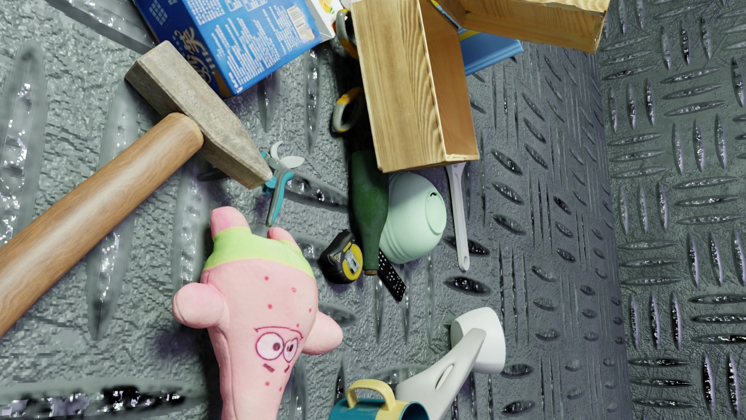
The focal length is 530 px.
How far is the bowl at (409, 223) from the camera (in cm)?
83.7
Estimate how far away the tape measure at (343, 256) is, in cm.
70.5
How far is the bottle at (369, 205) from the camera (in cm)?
74.9
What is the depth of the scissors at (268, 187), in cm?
59.0
